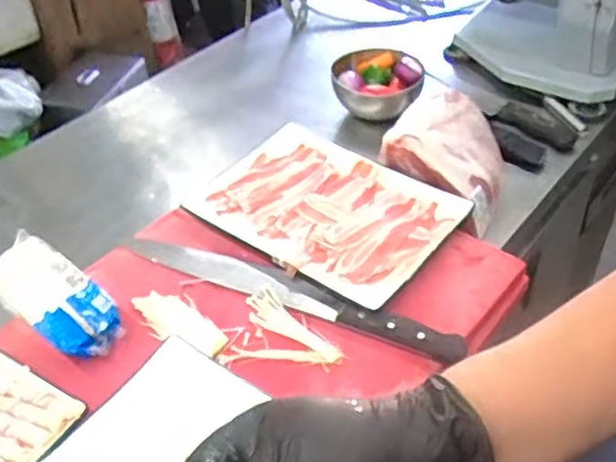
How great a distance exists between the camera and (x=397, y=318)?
66.0 cm

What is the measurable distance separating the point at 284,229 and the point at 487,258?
0.762 ft

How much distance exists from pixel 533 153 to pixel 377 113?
0.786 feet

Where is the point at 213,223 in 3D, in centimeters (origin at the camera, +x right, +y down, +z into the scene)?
(-11.1, -0.9, 78.5)

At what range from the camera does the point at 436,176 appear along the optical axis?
0.793 m

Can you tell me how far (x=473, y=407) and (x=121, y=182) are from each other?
0.799 m

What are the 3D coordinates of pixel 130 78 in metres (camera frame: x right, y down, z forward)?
(-0.595, -0.516, 2.244)

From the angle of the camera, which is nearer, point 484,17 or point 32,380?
point 32,380

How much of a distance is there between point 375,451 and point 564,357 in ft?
0.351

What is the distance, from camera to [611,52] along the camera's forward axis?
120.8 cm

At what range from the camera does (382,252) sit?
2.361 feet

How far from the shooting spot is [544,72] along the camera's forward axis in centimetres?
101.2

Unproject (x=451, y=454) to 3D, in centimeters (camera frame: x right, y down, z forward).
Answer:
(6.5, 10.0, 29.8)

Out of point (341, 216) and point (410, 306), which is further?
point (341, 216)

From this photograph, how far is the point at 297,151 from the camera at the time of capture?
2.867 feet

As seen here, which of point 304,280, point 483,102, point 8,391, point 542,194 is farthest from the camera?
point 483,102

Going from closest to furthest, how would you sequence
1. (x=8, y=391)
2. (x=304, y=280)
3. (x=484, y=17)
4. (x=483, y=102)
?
(x=8, y=391)
(x=304, y=280)
(x=483, y=102)
(x=484, y=17)

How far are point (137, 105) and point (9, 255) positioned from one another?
1.409 feet

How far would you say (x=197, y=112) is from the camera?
1.065 meters

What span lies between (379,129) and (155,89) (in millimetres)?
372

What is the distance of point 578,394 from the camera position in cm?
31.3

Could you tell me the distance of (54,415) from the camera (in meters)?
0.598

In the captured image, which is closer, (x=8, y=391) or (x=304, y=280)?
(x=8, y=391)
